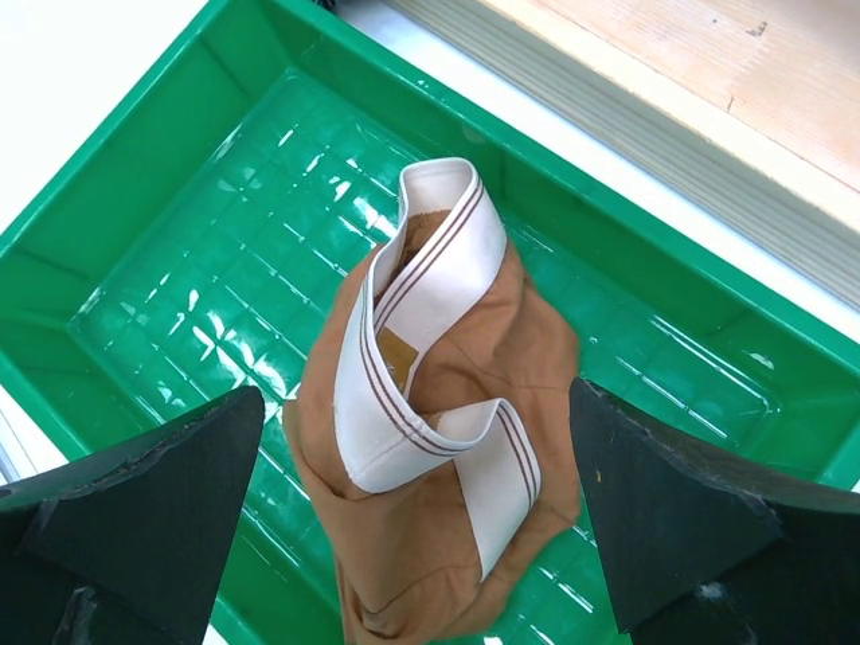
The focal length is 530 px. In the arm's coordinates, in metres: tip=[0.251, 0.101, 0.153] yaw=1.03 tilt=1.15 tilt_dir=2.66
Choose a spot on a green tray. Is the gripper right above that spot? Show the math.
Green tray: pixel (171, 272)
Going straight down, the gripper lands at: (447, 420)
Offset right in the image ≈ -0.174 m
Offset up in the image ≈ 0.099 m
Image right, in the arm's axes = (cos(yaw), sin(yaw)) = (cos(1.03), sin(1.03)) = (0.515, 0.857)
Image up, in the arm's axes = (-sin(yaw), cos(yaw)) = (-0.857, 0.515)
Move = offset right · image right + offset up · image up = -0.174 · (0.515, 0.857) + 0.099 · (-0.857, 0.515) = (-0.174, -0.098) m
Target = tip + move = (0.251, 0.101) + (-0.174, -0.098) = (0.077, 0.003) m
Length of the move = √((-0.174)² + (-0.098)²) = 0.200 m
Lined up (within 0.02 m)? 0.200 ≥ 0.02, so no
